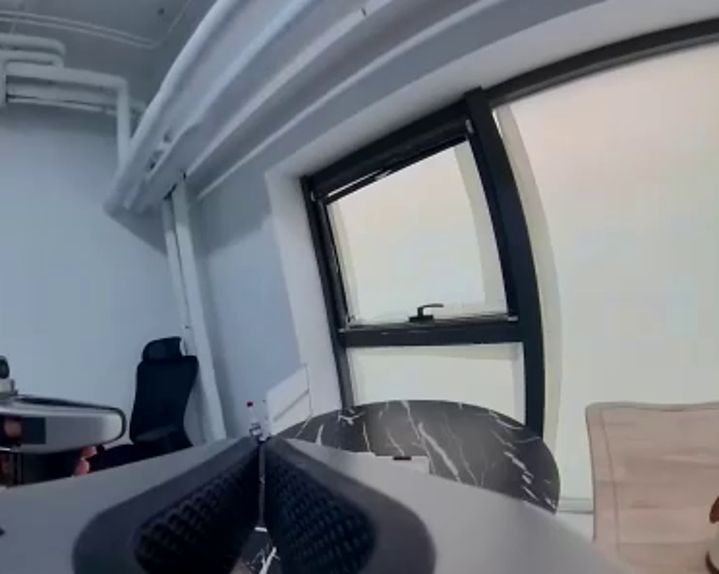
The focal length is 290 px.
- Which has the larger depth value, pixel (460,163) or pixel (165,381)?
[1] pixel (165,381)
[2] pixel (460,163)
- 1
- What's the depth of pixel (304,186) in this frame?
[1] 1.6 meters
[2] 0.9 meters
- 1
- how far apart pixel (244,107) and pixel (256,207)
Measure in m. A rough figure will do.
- 0.5 meters.
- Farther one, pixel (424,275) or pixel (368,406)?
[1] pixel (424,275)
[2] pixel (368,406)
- 1
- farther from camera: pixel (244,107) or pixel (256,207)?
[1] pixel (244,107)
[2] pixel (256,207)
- 2
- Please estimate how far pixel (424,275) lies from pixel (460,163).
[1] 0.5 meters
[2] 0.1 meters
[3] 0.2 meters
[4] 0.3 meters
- 1
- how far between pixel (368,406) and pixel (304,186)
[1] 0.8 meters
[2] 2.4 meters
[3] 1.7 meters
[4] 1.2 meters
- 4
